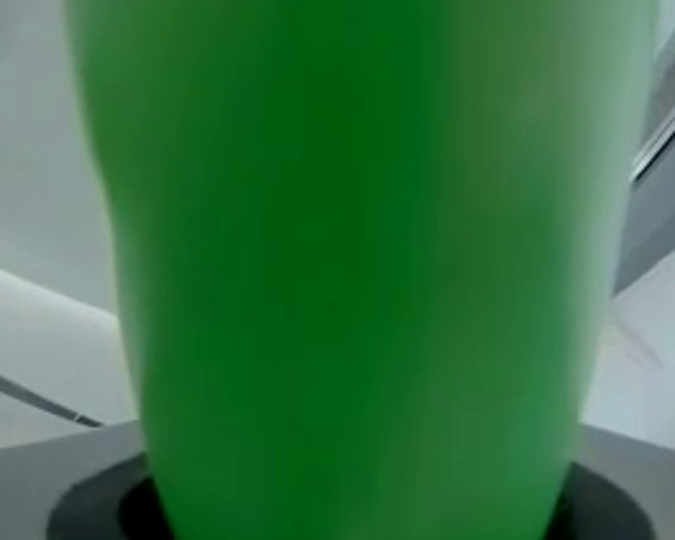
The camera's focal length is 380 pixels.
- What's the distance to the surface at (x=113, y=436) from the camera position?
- About 3.1 in
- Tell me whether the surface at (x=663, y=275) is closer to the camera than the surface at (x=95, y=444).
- No
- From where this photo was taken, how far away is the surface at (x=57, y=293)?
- About 23.8 in
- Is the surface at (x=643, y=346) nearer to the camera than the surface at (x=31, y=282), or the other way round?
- The surface at (x=643, y=346)
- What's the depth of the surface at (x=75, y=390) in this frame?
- About 22.8 in
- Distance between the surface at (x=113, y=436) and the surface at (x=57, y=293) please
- About 27.1 in
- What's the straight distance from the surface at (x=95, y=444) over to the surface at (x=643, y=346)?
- About 21.1 in
